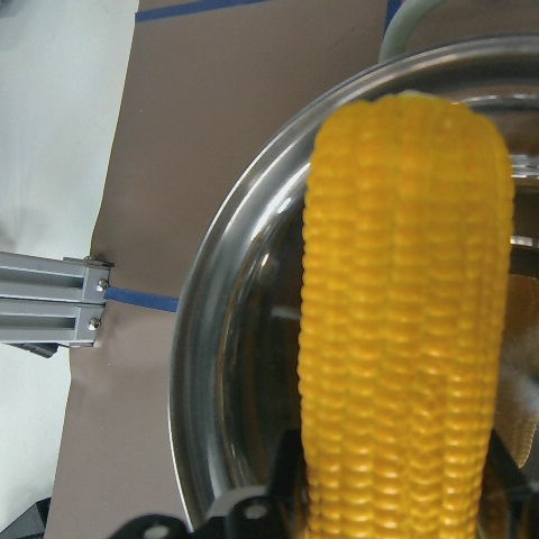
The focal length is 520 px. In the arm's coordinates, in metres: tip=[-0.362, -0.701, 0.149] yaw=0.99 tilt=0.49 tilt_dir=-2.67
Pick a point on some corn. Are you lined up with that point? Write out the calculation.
Corn: pixel (410, 208)
Spot straight below the gripper: (384, 457)
Offset right in the image ≈ 0.024 m
Offset up in the image ≈ 0.066 m
Image right, in the arm's axes = (cos(yaw), sin(yaw)) = (cos(0.99), sin(0.99)) = (0.549, 0.836)
Image up, in the arm's axes = (-sin(yaw), cos(yaw)) = (-0.836, 0.549)
Move = offset right * image right + offset up * image up = 0.024 * (0.549, 0.836) + 0.066 * (-0.836, 0.549) = (-0.042, 0.056) m
New position = tip + move = (-0.362, -0.701) + (-0.042, 0.056) = (-0.404, -0.645) m
Length of the move = sqrt((-0.042)^2 + 0.056^2) = 0.070 m
Lined up (within 0.02 m)? 0.070 >= 0.02, so no
